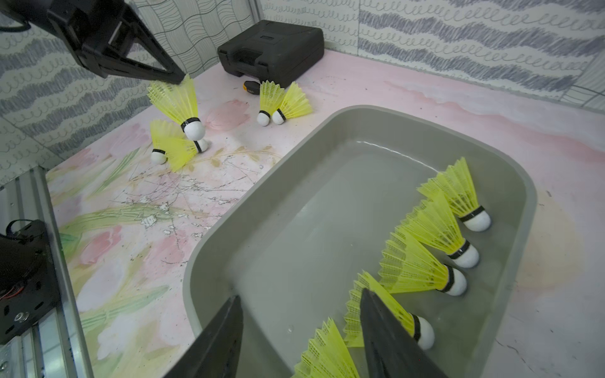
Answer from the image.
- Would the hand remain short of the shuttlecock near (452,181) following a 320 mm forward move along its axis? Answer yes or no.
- no
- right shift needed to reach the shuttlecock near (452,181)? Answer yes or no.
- yes
